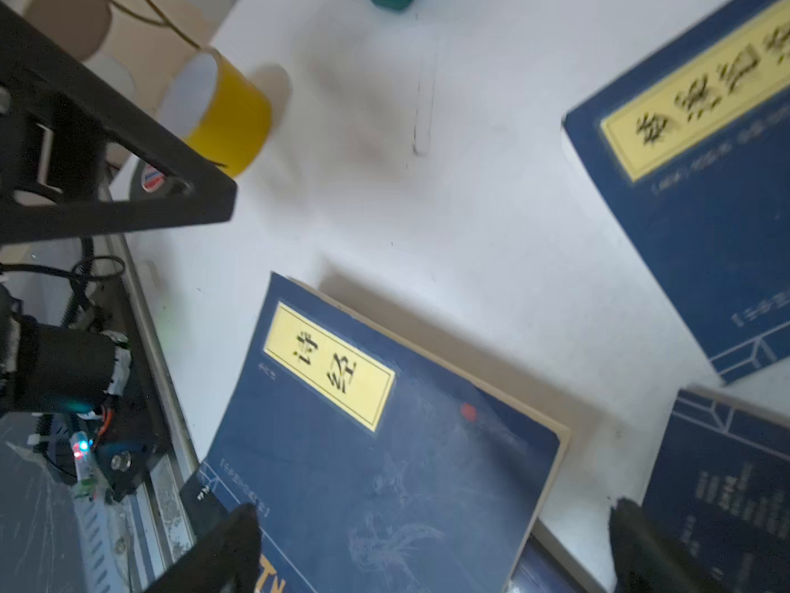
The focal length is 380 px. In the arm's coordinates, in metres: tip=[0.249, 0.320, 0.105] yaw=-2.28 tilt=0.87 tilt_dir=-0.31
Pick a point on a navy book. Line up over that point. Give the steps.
Navy book: pixel (767, 148)
Where the gripper would land: (499, 496)
Gap right in the image ≈ 0.118 m
Gap up in the image ≈ 0.130 m
Image right, in the arm's axes = (cos(yaw), sin(yaw)) = (cos(-2.28), sin(-2.28)) = (-0.651, -0.759)
Image up, in the arm's axes = (-sin(yaw), cos(yaw)) = (0.759, -0.651)
Move = gap right × image right + gap up × image up = 0.118 × (-0.651, -0.759) + 0.130 × (0.759, -0.651) = (0.022, -0.174) m
Goal = tip + move = (0.249, 0.320) + (0.022, -0.174) = (0.271, 0.146) m
Distance to move = √(0.022² + (-0.174)²) = 0.175 m
Already lined up (within 0.02 m)? 0.175 ≥ 0.02, so no
